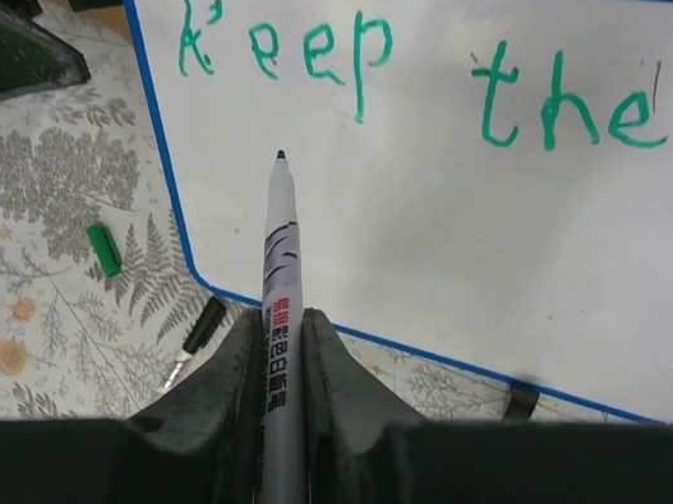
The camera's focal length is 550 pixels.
[INFO] sensor-to-point at [650, 222] distance (inches): 8.8
[INFO] foreground pick, the point at [511, 378] vs the point at [276, 107]: point at [276, 107]
[INFO] the point at [559, 176] depth (inches): 8.8
[INFO] the point at [323, 489] camera range (inches): 2.7
[INFO] range to the point at [662, 124] (inches): 7.7
[INFO] range to the point at [358, 388] (inches): 3.6
[INFO] estimated 3D distance, the point at [276, 107] to the point at [650, 222] (inches): 6.3
